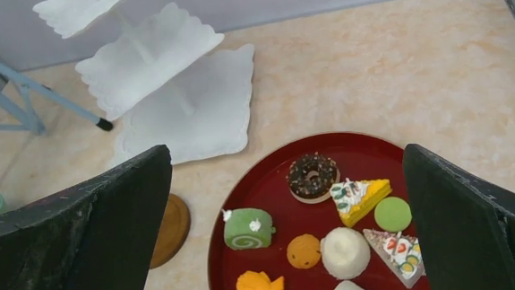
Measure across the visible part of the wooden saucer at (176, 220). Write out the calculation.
True size ~ 8.6 cm
Edge pixels: (164, 263), (182, 200)
Apparent size = sqrt((182 - 164)**2 + (263 - 200)**2) = 66 px
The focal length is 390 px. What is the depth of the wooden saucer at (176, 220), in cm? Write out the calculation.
Distance from the camera = focal length * true size / apparent size = 390 * 8.6 / 66 = 50.8 cm
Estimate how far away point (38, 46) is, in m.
0.912
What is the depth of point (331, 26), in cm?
74.7
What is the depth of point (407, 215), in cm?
46.2
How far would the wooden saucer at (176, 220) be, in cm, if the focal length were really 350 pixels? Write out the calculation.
Distance from the camera = focal length * true size / apparent size = 350 * 8.6 / 66 = 45.6 cm
